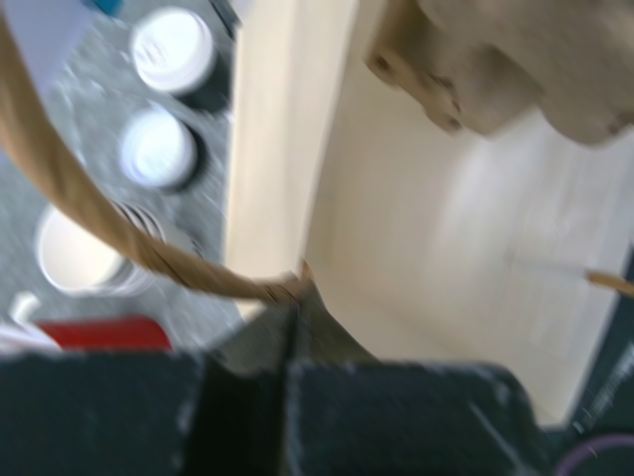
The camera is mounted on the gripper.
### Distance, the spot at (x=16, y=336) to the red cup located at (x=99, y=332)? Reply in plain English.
Estimated: 0.072 m.

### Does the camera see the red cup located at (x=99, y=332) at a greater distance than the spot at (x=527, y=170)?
yes

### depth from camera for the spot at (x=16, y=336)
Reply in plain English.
The spot at (x=16, y=336) sits about 0.334 m away.

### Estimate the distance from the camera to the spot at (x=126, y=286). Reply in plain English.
Maybe 0.356 m.

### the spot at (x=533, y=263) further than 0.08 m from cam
yes

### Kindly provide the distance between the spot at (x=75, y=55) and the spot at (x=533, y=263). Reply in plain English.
Looks like 0.673 m.

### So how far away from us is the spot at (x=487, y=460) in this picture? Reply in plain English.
It's 0.029 m away.

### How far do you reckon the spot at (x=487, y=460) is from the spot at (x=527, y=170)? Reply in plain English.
Roughly 0.171 m in a straight line.

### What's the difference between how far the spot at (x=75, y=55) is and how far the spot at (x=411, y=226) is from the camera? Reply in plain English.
by 0.379 m

